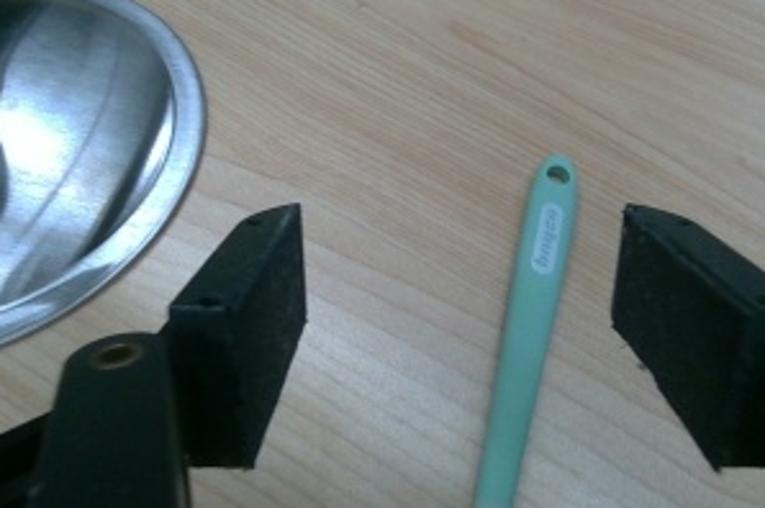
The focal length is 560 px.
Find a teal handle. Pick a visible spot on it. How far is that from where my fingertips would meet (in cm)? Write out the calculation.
Where the fingertips would meet: at (458, 250), depth ~ 11.2 cm
Teal handle: at (553, 193), depth ~ 17.9 cm
Forward = object depth - fingertip depth = 17.9 - 11.2 = 6.7 cm
Right of the fingertips ~ 3.6 cm
Down from the fingertips ~ -1.3 cm
Total distance = sqrt(forward**2 + right**2 + down**2) = sqrt(6.7**2 + 3.6**2 + (-1.3)**2) = 7.7 cm
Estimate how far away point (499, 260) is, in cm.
17.3
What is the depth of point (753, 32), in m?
0.229
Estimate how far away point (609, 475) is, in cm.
14.7
